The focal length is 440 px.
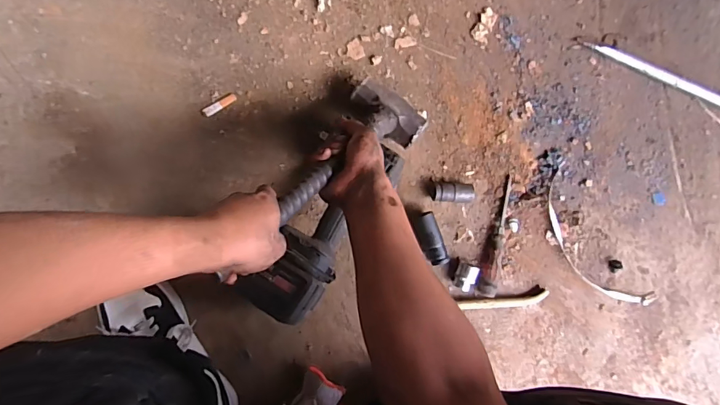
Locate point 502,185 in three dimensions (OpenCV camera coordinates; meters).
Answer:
(0.220, -0.026, 0.706)

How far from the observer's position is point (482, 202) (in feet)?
2.316

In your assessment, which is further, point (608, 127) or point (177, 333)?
point (608, 127)

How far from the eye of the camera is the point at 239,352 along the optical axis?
2.083 feet

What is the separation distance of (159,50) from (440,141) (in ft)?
1.418

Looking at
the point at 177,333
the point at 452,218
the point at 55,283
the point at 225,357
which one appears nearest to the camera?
the point at 55,283

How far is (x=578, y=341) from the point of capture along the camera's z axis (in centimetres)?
71.9

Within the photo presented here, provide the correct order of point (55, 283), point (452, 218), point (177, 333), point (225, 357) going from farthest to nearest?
1. point (452, 218)
2. point (225, 357)
3. point (177, 333)
4. point (55, 283)

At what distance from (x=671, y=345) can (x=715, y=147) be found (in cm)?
33.2

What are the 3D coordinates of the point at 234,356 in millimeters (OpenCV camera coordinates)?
(-185, 226, 633)

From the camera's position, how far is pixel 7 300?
8.55 inches

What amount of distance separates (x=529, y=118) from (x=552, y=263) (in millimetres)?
233

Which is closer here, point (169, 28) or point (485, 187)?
point (169, 28)

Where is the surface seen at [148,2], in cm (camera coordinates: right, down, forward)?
(-29.9, -28.1, 60.6)

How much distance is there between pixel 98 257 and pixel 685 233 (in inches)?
33.26

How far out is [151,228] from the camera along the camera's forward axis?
296mm

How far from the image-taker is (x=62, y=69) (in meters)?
0.589

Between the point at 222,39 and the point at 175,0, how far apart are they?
0.082m

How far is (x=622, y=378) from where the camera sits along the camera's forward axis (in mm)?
726

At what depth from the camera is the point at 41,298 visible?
23.3cm

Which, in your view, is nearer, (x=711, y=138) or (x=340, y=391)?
(x=340, y=391)

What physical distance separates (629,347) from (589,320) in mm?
80

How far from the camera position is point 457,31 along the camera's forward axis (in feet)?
2.279
